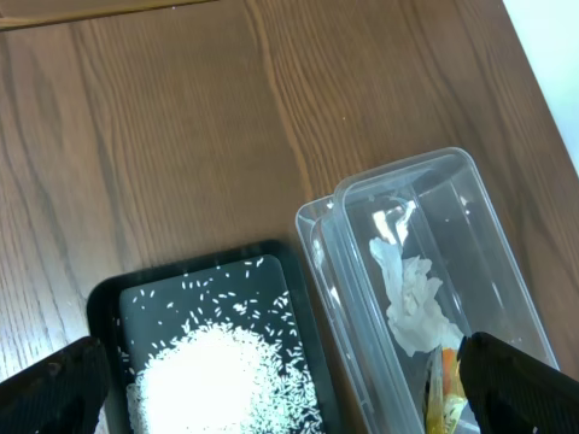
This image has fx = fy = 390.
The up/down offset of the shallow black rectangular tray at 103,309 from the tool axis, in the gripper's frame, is 6.3 in down.
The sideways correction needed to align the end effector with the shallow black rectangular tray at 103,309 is 6.4 in left.
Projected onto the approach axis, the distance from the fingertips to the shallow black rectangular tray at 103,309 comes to 8.3 in.
